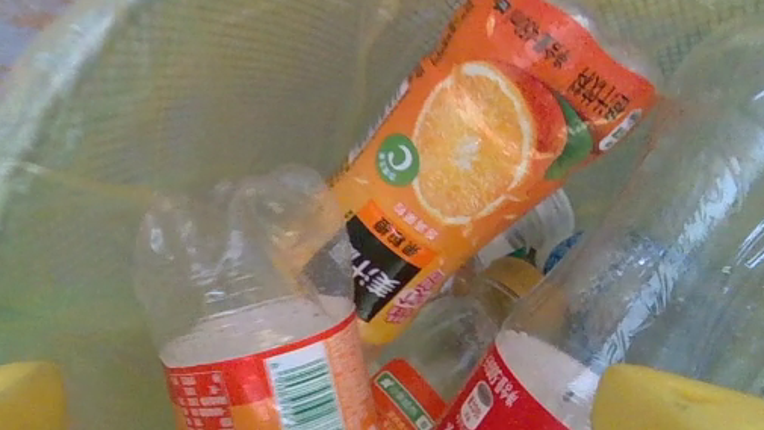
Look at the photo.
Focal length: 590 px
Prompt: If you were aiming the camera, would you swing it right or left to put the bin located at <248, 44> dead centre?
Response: left

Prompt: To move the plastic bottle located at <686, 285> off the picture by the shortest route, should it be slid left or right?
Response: right

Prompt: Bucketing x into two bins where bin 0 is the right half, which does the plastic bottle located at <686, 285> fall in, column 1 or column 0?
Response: column 0

